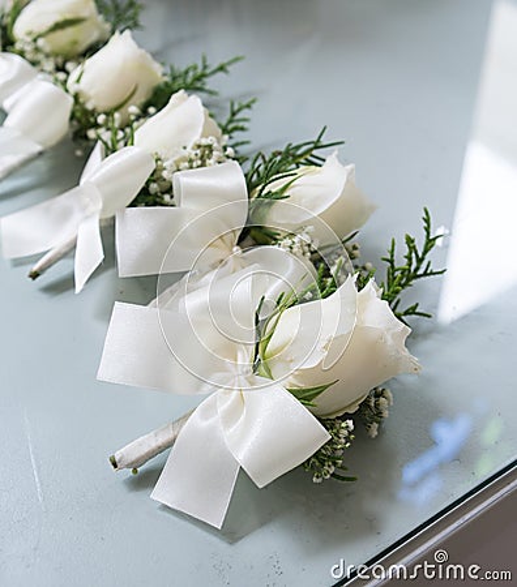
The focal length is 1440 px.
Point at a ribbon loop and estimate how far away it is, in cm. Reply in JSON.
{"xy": [184, 223], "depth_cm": 48.4}
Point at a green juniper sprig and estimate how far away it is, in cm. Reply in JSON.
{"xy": [280, 171], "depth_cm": 51.1}
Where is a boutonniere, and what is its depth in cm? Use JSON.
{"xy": [263, 351], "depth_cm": 43.9}
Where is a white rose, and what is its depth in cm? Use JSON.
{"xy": [340, 347], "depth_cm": 42.4}
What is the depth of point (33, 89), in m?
0.554
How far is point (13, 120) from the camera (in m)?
0.551
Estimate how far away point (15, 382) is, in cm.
47.5
